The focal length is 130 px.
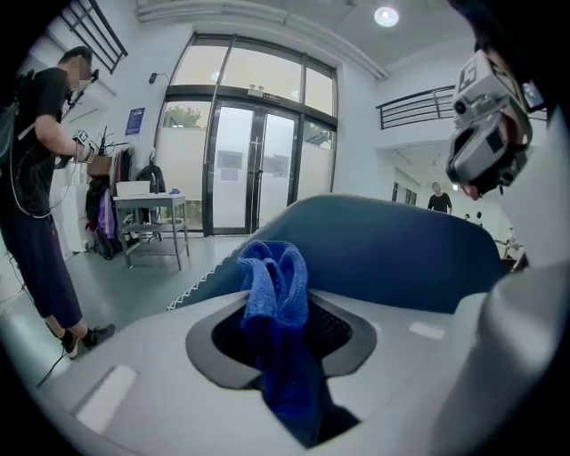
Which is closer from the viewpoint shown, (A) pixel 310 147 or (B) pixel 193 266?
(B) pixel 193 266

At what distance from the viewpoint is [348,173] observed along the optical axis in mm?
2572

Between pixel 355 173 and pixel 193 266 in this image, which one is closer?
pixel 193 266

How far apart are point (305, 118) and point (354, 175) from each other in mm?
1614

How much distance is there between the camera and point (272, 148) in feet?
7.61

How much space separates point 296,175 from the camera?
2.60 meters

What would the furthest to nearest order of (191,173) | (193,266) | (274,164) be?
(274,164), (191,173), (193,266)

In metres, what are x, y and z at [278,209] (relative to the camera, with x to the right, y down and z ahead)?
(-0.088, -0.336, 2.662)

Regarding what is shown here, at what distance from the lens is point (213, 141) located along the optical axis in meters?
1.92

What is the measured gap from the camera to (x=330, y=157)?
281.5 centimetres

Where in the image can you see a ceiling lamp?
[386,16]

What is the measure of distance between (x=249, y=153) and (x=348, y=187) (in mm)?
2090

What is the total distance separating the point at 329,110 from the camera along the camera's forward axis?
2547mm

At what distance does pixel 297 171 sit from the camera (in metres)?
2.58

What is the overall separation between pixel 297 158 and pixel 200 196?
1948 mm

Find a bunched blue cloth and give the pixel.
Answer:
[276,293]

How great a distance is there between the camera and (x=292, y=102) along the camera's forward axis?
7.033 feet

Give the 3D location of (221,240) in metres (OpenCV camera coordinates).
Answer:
(-1.030, 0.227, 2.135)

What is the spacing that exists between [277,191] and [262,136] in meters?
1.07
